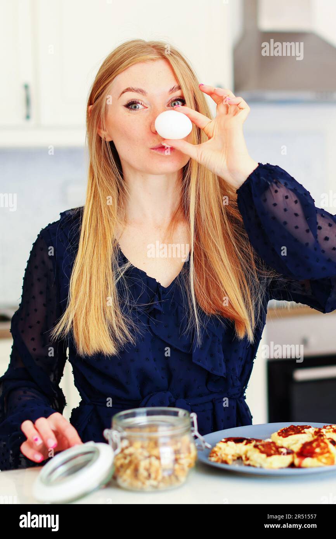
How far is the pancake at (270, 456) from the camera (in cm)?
73.2
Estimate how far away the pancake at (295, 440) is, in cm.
78.6
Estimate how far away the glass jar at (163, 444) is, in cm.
67.4
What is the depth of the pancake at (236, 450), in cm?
76.2
